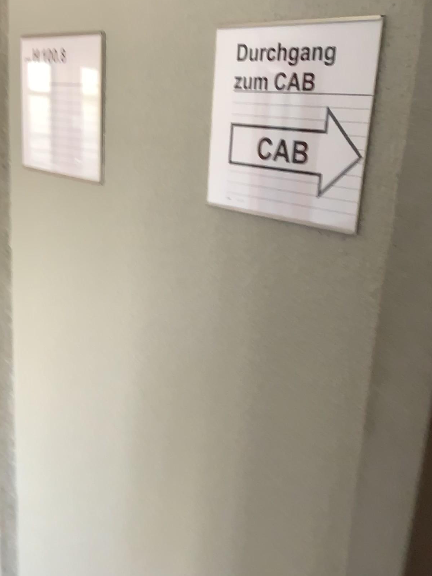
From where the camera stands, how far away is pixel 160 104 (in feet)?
2.51

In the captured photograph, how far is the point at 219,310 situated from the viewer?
753 millimetres

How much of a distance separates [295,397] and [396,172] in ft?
0.95

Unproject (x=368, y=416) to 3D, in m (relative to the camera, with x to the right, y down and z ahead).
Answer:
(0.16, 0.13, 0.59)

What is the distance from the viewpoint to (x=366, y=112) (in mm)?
566

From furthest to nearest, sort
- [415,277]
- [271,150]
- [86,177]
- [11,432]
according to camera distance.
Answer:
1. [11,432]
2. [86,177]
3. [271,150]
4. [415,277]

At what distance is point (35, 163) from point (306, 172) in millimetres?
545

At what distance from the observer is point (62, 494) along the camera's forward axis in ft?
3.63

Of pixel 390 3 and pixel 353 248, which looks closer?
pixel 390 3

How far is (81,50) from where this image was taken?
86 cm

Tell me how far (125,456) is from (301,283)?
18.5 inches

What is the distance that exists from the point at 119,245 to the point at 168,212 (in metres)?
0.12

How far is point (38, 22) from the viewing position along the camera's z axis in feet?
3.03

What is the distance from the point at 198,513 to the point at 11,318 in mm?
523

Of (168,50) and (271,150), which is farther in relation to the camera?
(168,50)

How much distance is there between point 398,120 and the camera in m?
0.54

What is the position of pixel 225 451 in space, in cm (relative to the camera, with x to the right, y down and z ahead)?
(1, 22, 79)

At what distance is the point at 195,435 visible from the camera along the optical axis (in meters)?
0.83

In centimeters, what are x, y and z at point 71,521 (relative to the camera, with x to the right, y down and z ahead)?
(-27, 43, 110)

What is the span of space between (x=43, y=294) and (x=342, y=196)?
62cm

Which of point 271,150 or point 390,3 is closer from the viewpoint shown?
point 390,3

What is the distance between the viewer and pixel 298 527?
0.73m

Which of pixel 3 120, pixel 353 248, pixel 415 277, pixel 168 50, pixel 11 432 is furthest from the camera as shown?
pixel 11 432
